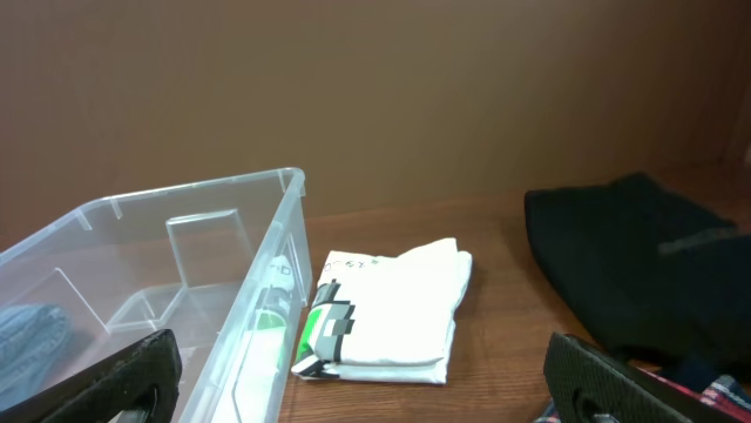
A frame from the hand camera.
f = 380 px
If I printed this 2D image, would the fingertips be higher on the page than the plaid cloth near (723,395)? Yes.
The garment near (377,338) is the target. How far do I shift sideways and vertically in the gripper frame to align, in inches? Shift 0.1 inches right and 6.2 inches down.
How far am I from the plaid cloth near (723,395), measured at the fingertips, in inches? approx 9.8 inches
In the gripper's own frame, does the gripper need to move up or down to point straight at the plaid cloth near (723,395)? Move the gripper down.
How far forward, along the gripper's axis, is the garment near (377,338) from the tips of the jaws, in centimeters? The garment near (377,338) is 17.3 centimeters ahead.
